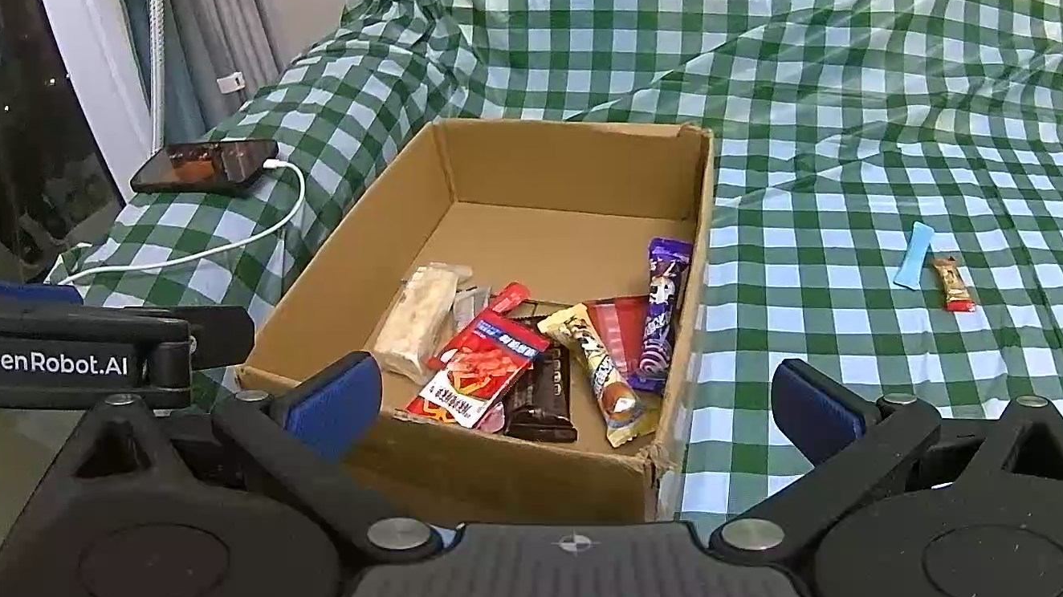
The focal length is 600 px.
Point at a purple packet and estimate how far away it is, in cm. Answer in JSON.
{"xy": [669, 255], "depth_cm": 45.7}
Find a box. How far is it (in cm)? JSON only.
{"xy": [558, 208], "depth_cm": 62.9}
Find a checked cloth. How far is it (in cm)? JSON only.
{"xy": [906, 16], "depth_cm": 67.9}
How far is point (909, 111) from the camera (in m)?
0.684
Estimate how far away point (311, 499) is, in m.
0.062
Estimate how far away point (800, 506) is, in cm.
6.2
